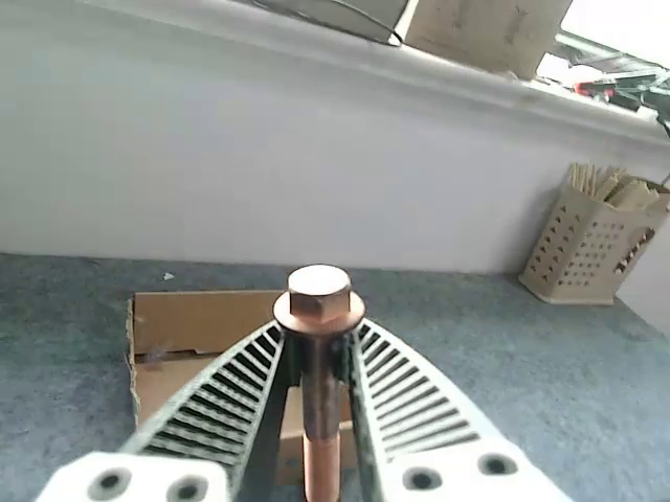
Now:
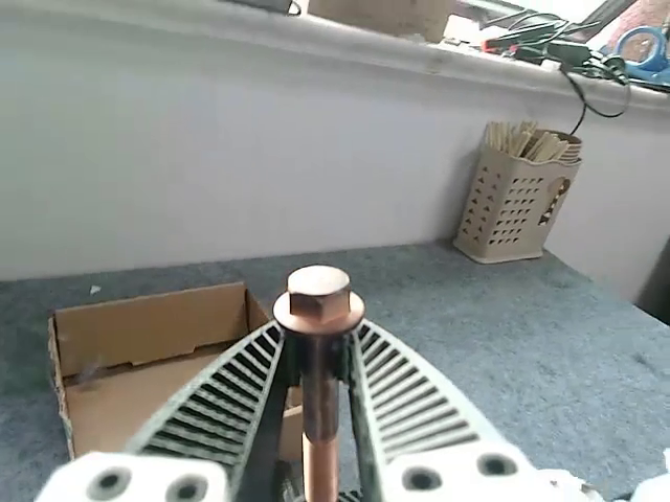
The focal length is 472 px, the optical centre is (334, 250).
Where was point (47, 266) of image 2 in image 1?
[130, 249]
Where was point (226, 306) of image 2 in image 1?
hidden
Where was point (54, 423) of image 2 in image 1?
[122, 396]
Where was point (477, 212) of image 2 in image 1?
[549, 251]
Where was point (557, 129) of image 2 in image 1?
[647, 177]
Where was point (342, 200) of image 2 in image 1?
[411, 221]
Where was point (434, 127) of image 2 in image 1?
[515, 159]
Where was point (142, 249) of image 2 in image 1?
[216, 245]
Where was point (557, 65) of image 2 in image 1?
[654, 113]
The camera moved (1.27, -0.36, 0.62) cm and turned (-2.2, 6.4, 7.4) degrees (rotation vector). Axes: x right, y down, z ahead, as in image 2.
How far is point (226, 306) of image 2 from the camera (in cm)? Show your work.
Same point in image 1: hidden, so can't triangulate
Estimated depth: about 41.7 cm
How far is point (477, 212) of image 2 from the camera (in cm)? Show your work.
Same point in image 1: (549, 251)
Lens distortion: small
With the camera's turn undone = (549, 251) rotated by (2.2, -6.4, -7.4) degrees = (486, 210)
Disparity in x = 486 - 477 = 9 px, too small to triangulate
Estimated depth: about 67.2 cm
